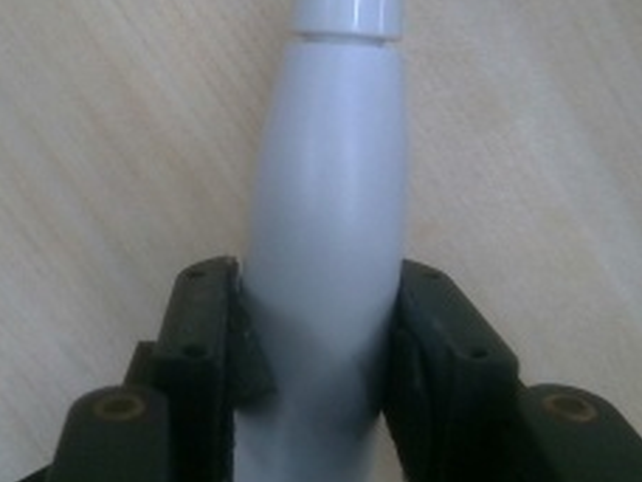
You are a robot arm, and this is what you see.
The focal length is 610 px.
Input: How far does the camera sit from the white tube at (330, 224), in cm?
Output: approximately 8.2 cm
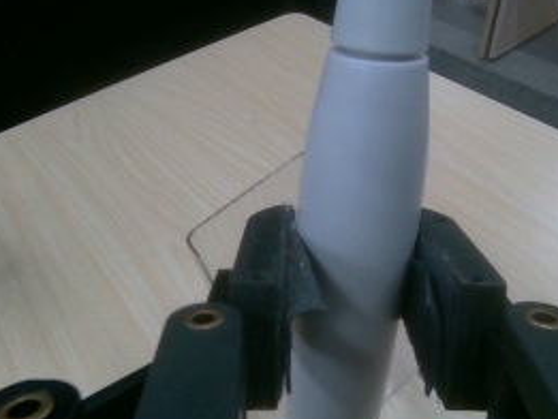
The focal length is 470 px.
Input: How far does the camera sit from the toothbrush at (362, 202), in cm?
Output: approximately 8.3 cm
